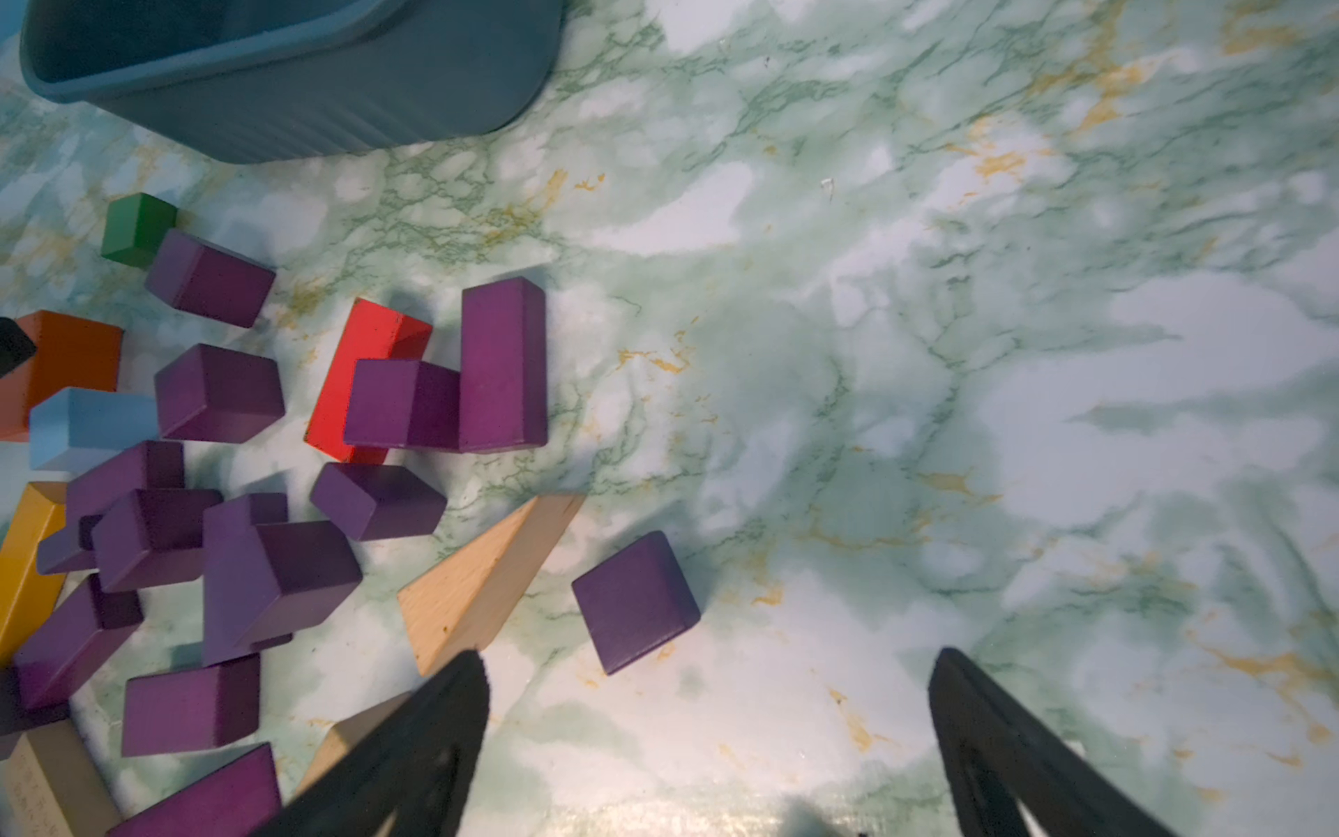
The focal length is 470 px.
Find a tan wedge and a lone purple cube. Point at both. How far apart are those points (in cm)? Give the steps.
Tan wedge: at (485, 579), depth ≈ 14.1 cm
Lone purple cube: at (633, 600), depth ≈ 14.3 cm
Offset in the image plane ≈ 4.5 cm
Depth offset = 14.3 − 14.1 = 0.2 cm
Straight-line distance = √(offset in the image plane² + depth offset²) = √(4.5² + 0.2²) = 4.5 cm
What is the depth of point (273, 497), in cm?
20.2
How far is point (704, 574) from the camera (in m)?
0.154
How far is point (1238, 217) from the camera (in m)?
0.131
